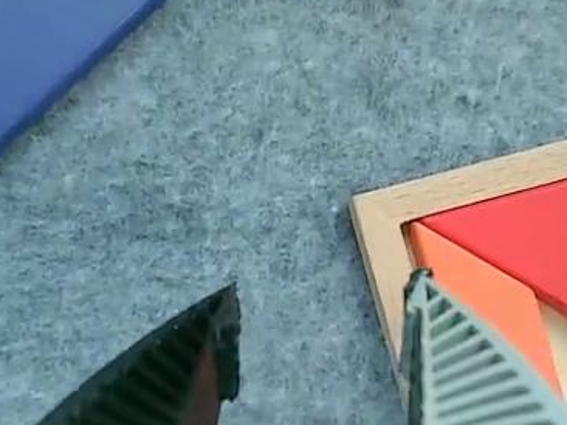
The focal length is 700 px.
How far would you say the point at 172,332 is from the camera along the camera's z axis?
114mm

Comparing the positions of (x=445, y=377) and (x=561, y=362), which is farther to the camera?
(x=561, y=362)

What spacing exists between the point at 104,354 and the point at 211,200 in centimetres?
4.7

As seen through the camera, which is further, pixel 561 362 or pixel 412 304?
pixel 561 362

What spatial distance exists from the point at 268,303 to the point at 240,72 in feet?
0.201

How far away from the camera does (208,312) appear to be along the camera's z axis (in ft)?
0.399

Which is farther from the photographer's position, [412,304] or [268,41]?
[268,41]

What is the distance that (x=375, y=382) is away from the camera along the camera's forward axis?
0.181 m

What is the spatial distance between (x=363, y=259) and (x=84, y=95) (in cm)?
8.4

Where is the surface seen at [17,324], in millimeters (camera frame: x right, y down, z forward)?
(-66, 28, 173)

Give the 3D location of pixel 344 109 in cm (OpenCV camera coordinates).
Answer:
(1.6, -2.8, 18.7)

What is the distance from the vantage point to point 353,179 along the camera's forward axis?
0.608 ft

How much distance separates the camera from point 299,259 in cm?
18.2

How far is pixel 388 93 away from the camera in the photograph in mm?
189

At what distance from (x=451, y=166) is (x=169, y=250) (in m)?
0.078

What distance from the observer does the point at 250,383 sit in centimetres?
17.7

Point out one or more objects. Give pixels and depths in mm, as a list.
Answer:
- dark blue triangle [37, 42]: 171 mm

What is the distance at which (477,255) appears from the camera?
0.584 feet
